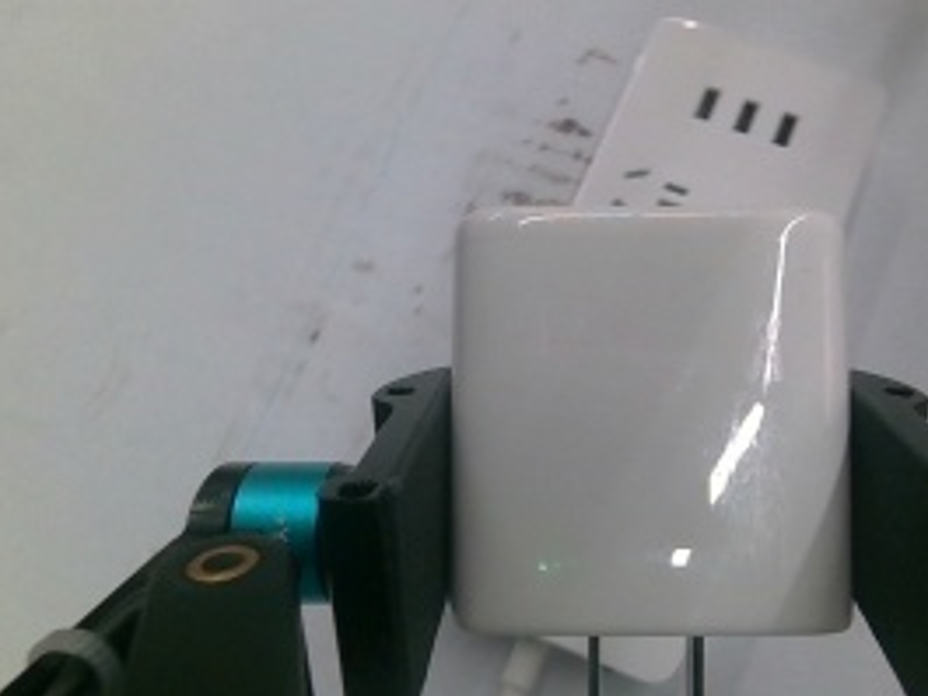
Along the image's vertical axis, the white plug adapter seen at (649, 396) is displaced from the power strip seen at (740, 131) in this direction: down.
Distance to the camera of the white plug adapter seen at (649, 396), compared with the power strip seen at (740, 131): closer.
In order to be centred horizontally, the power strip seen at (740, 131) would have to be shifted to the left.
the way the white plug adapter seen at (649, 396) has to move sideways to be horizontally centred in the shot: left.
